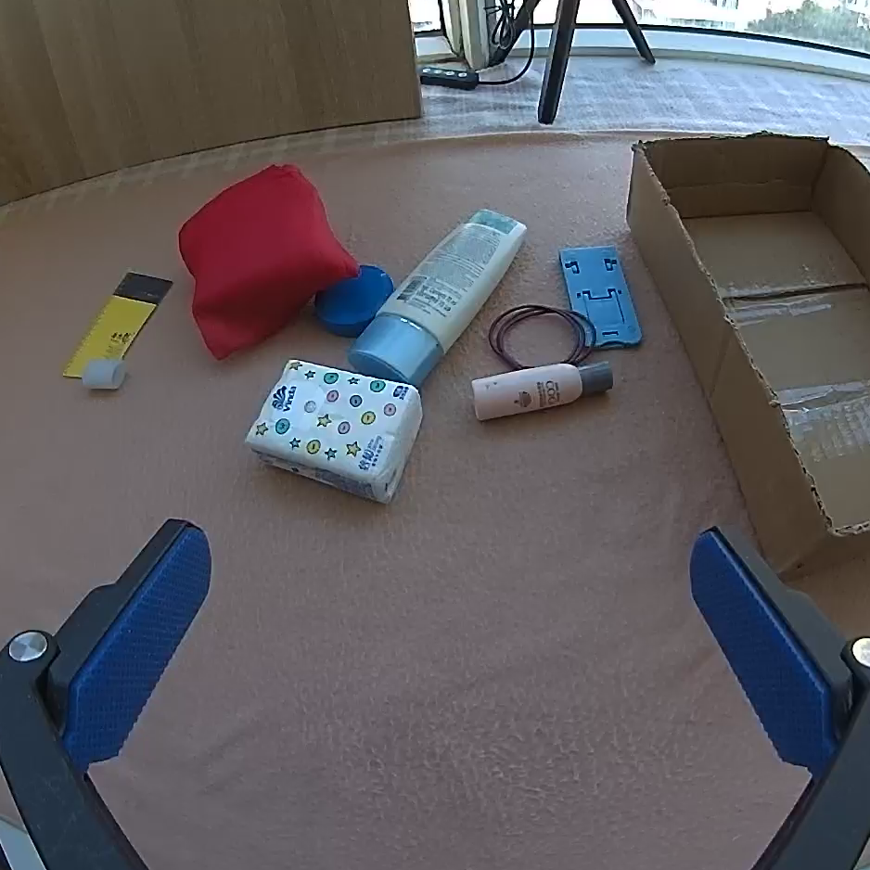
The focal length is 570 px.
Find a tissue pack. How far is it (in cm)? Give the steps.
Location: (337, 428)
Opposite edges: (316, 480), (354, 373)
Span in the image = √((354 − 316)² + (480 − 373)²) = 114 px
Real span ≈ 5.6 cm
Distance from the camera = focal length × real span / span in the image = 570 × 5.6 / 114 = 28.0 cm
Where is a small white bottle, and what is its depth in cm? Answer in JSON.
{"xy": [539, 390], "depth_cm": 27.9}
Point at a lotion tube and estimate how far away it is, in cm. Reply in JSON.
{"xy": [441, 293], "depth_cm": 31.1}
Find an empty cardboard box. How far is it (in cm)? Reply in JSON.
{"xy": [831, 460], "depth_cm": 24.5}
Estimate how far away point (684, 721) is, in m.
0.189
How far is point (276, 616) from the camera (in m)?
0.237
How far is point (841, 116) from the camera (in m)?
0.466
